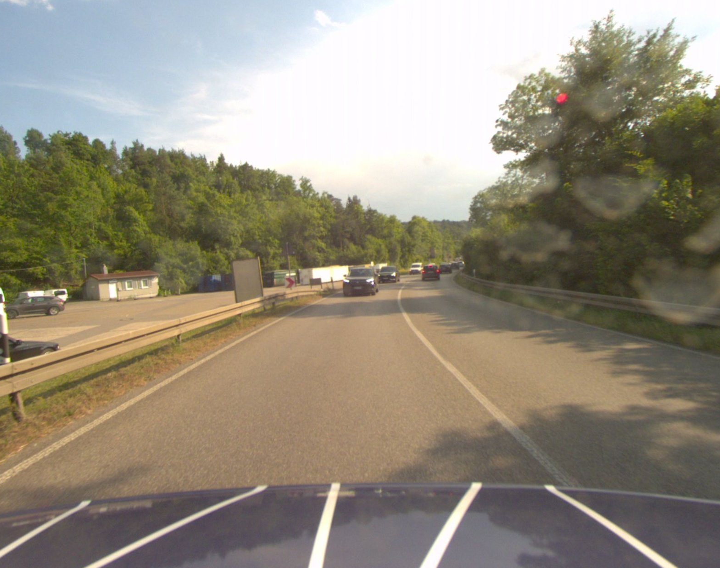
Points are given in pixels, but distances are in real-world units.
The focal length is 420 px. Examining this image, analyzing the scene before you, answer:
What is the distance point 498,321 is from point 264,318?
754cm

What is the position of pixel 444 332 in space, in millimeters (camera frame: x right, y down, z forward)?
(2041, 1217, 10564)

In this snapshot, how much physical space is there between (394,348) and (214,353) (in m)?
3.77

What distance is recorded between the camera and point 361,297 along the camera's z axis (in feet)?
77.5

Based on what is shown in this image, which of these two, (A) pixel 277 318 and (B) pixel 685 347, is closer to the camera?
(B) pixel 685 347

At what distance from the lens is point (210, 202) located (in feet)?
248

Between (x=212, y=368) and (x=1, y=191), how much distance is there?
7592cm

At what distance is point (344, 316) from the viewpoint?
47.7ft

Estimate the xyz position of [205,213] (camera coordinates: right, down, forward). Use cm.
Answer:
(-2923, -1320, 7583)

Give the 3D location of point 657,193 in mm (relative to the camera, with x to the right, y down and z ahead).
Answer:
(8594, -2641, 12649)

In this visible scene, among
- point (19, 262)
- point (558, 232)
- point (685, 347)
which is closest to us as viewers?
point (685, 347)

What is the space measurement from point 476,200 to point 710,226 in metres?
67.5

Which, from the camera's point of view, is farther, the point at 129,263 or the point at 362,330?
the point at 129,263

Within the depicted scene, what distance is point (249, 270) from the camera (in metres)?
17.3

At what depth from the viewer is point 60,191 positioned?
208 feet

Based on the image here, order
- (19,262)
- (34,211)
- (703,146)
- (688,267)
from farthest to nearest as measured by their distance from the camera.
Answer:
(34,211) → (19,262) → (703,146) → (688,267)

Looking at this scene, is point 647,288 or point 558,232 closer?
point 647,288

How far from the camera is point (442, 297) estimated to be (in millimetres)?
21727

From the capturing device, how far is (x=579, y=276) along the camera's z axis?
17.1 metres

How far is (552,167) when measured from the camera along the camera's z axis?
2021cm

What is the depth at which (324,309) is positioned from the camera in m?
17.4

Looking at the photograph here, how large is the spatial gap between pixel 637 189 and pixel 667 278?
10.0 ft

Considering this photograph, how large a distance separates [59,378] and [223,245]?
3018 inches
